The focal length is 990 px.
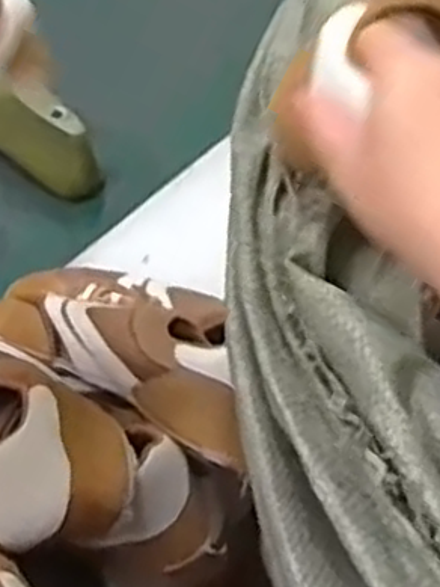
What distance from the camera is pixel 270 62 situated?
1.612ft

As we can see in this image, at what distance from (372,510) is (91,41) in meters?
0.708

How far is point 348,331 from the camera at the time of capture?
379 millimetres

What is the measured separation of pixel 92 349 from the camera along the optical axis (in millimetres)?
616

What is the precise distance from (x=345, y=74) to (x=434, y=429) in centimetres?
14.8

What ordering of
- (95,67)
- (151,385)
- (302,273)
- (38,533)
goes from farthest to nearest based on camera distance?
(95,67)
(151,385)
(38,533)
(302,273)

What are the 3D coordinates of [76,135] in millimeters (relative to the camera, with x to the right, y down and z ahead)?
(-126, -138, 855)

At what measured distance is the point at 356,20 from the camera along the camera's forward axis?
41.8 centimetres

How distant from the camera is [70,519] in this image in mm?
514

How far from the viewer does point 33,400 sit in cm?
52.6

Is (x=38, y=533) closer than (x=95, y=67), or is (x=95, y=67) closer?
(x=38, y=533)

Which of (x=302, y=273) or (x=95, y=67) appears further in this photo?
(x=95, y=67)

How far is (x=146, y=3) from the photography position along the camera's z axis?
0.968 metres

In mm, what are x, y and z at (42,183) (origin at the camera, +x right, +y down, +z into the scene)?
(-158, -98, 869)

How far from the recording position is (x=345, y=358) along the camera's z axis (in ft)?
1.242

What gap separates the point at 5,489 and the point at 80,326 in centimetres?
14.4

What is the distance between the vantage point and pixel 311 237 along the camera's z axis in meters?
0.421

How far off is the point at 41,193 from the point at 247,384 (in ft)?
1.674

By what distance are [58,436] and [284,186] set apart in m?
0.178

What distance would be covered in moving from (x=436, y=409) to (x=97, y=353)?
0.282 metres

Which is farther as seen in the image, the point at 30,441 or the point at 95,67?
the point at 95,67

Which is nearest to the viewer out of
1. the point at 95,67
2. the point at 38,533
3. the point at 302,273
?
the point at 302,273

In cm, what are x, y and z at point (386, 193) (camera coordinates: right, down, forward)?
(6.0, -3.6, 36.6)
